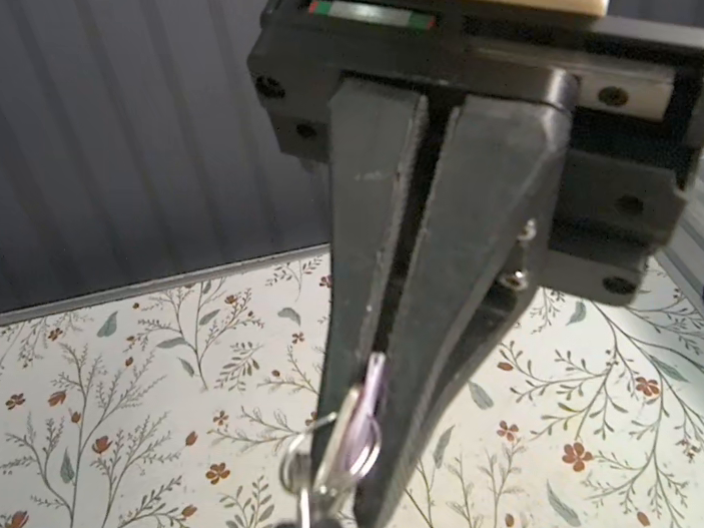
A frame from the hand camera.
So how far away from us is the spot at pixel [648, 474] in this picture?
The distance between the lens and the spot at pixel [648, 474] is 46.5 cm.
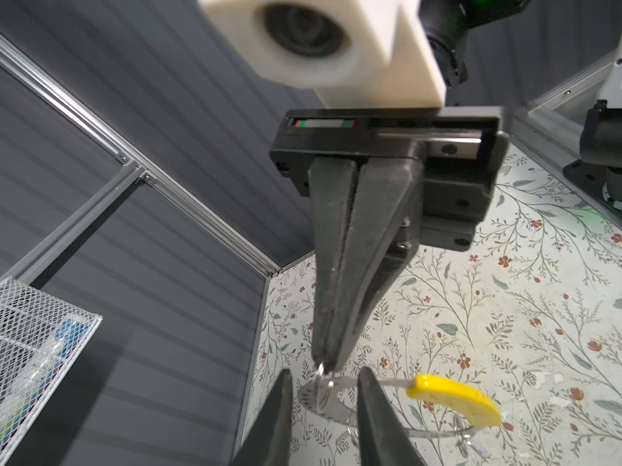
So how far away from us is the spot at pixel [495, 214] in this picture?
The distance between the lens and the spot at pixel [495, 214] is 46.2 cm.
